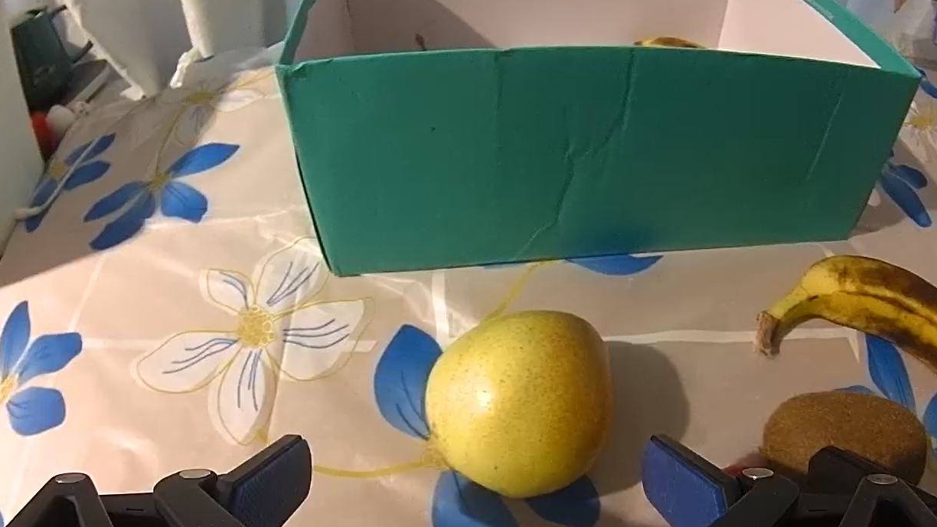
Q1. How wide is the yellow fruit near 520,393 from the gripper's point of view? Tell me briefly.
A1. In reality, the yellow fruit near 520,393 is 0.058 m wide.

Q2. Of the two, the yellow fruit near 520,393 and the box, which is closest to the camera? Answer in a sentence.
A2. Between the yellow fruit near 520,393 and the box, the lens is nearest to the yellow fruit.

